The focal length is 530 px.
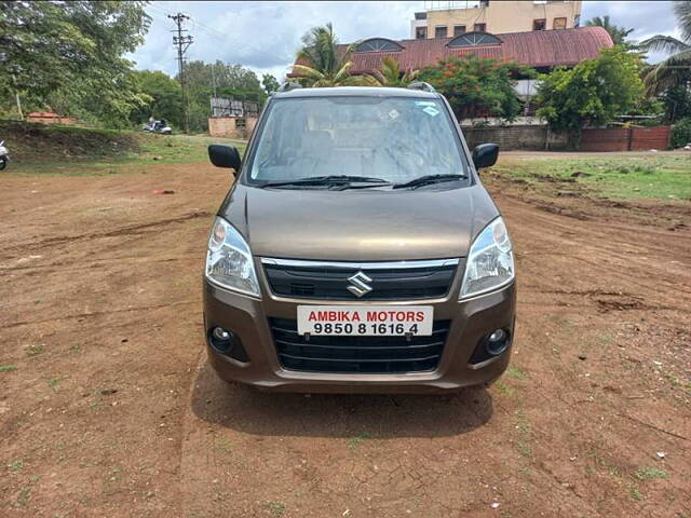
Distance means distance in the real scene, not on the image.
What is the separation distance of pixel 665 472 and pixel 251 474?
1.93m

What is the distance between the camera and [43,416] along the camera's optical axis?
114 inches

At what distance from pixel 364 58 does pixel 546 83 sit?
15.3 m

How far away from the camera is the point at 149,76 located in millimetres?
56406

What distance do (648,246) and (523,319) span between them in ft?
11.3

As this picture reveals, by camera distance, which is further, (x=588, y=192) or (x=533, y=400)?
(x=588, y=192)

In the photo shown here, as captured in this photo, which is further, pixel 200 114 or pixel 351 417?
pixel 200 114

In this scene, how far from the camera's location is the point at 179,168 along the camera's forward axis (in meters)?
17.2

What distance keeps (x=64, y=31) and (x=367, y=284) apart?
1707 cm

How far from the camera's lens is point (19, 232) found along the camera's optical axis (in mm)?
7461

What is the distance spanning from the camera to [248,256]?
2648 mm

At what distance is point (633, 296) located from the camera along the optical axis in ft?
15.9

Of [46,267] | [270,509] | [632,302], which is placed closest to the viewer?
[270,509]

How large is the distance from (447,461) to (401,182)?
1638mm

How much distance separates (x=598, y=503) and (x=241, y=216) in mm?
2169

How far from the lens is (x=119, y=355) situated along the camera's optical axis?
364 centimetres

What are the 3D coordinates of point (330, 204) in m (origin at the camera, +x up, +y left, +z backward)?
(0.30, 0.08, -2.92)

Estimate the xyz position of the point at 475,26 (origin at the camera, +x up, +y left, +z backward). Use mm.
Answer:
(23576, -13183, -53688)

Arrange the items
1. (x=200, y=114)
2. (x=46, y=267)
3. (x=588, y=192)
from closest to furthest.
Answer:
(x=46, y=267)
(x=588, y=192)
(x=200, y=114)

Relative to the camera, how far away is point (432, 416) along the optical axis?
295 cm

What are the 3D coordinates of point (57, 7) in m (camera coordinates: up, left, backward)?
(7.72, 8.82, -16.23)

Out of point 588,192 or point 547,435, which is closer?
point 547,435

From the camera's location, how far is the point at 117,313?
4441 millimetres
